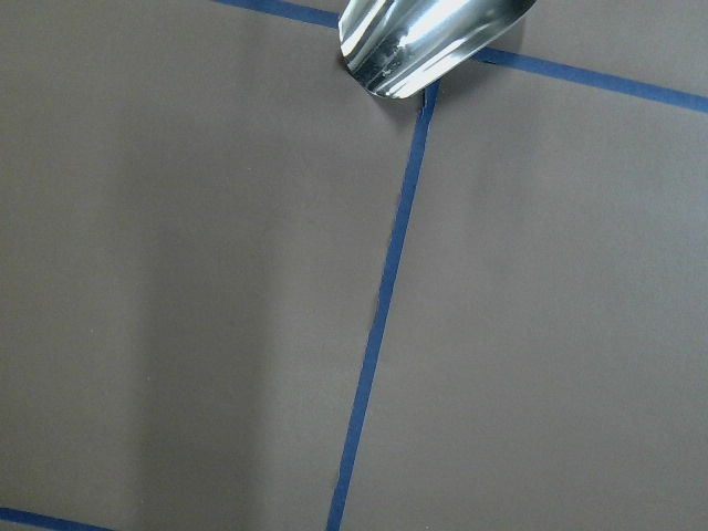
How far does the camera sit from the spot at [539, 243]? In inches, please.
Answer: It's roughly 14.4 inches from the lens.
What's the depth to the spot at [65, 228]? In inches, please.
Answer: The spot at [65, 228] sits about 14.2 inches away.
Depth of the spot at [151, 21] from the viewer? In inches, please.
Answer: Roughly 13.7 inches from the viewpoint.
